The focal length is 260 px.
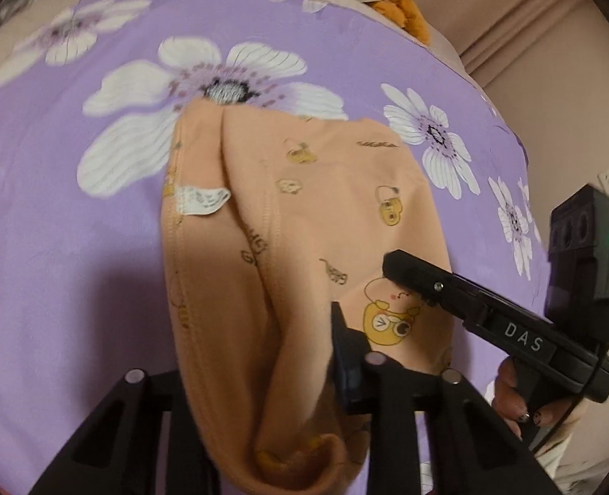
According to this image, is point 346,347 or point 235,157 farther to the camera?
point 235,157

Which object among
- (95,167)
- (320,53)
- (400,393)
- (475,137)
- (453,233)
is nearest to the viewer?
(400,393)

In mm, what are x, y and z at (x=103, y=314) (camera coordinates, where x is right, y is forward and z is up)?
(-98, 93, -33)

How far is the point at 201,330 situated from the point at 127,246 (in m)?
0.070

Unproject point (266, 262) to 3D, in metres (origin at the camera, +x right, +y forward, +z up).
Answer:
(-0.016, 0.106, -0.006)

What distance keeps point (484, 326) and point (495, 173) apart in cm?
58.0

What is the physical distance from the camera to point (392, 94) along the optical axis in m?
0.340

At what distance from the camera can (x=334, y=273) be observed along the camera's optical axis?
126 mm

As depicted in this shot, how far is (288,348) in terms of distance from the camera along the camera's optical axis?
0.087m

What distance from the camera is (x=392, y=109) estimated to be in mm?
312

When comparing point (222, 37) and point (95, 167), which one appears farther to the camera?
point (222, 37)

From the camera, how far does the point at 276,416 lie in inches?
2.96

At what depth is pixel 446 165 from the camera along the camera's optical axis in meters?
0.326

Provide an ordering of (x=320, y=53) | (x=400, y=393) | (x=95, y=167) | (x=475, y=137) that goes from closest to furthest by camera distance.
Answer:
(x=400, y=393)
(x=95, y=167)
(x=320, y=53)
(x=475, y=137)

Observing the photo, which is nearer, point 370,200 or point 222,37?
point 370,200

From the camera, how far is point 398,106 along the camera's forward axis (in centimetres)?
32.9

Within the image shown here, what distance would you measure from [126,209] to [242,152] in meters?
0.074

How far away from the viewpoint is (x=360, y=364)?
78 mm

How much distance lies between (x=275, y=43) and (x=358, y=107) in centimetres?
14.2

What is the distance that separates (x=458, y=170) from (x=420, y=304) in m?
0.310

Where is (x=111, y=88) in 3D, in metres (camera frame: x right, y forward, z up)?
(-0.155, 0.132, 0.130)

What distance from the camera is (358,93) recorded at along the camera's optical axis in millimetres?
284
